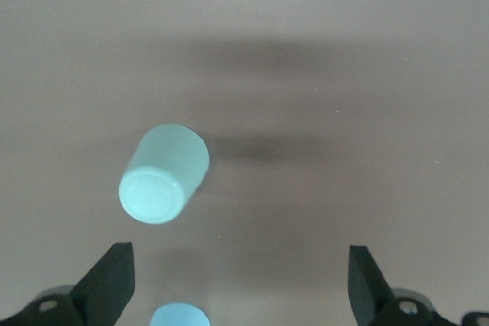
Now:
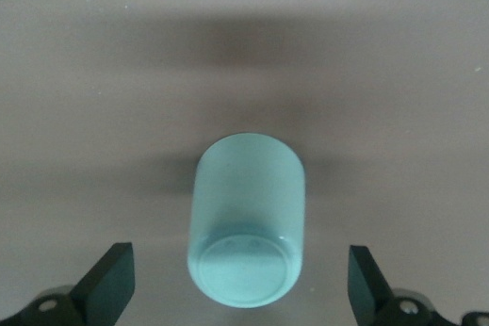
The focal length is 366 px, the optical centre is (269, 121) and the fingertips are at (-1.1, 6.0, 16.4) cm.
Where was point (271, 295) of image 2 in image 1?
[166, 215]
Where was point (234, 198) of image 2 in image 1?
[157, 154]
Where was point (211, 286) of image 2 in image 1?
[128, 202]
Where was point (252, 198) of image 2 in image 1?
[165, 158]
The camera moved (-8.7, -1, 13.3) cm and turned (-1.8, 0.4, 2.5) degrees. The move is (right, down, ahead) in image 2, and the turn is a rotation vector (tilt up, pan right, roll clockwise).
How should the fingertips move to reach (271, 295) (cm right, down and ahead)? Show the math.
Match in image 1: (166, 215)
Lens distortion: small
Without the rotation = (166, 215) rotated by (1.8, -0.4, -2.5) degrees = (168, 207)
Parallax in x = 168 − 271 = -103 px
Pixels from centre = 168 − 269 = -101 px
Depth = (focal length × move right − pixels from centre × move ahead) / parallax = (366 × (-8.7) − (-101) × 13.3) / (-103) = (-3184.2 − (-1343.3)) / (-103) = -1840.9 / (-103) = 17.9 cm
Right of the camera = (x − centre x) × depth / focal length = (271 − 269) × 17.9 / 366 = 0.1 cm
Down from the camera = (y − centre y) × depth / focal length = (295 − 121) × 17.9 / 366 = 8.5 cm
From the fingertips = (right, down, depth) − fingertips = (0.1, 8.5, 17.9) − (-1.1, 6.0, 16.4) = (1.2, 2.5, 1.5) cm
Would the fingertips close on that exact spot? no
